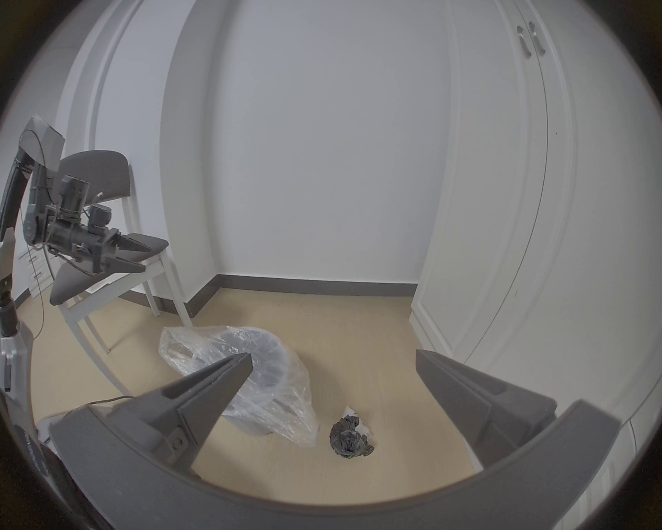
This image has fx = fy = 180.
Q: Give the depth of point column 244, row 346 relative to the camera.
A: 40.2 centimeters
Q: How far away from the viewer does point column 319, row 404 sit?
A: 46.4 centimeters
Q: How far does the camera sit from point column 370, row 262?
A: 92.7 centimeters
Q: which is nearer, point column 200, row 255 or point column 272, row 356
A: point column 272, row 356
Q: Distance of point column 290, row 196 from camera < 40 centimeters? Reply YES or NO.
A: NO
